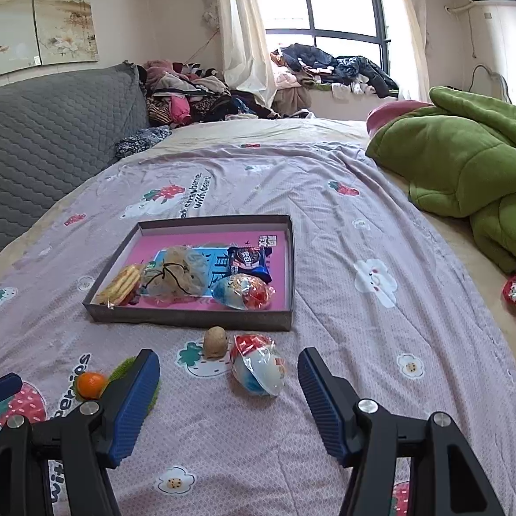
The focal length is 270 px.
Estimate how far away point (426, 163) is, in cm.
48.7
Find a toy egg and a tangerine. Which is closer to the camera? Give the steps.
Toy egg: at (216, 337), depth ≈ 29.3 cm
Tangerine: at (90, 383), depth ≈ 26.4 cm
Depths: 26.4 < 29.3
Answer: tangerine
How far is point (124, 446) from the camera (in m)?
0.070
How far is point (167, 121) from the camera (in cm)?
155.7
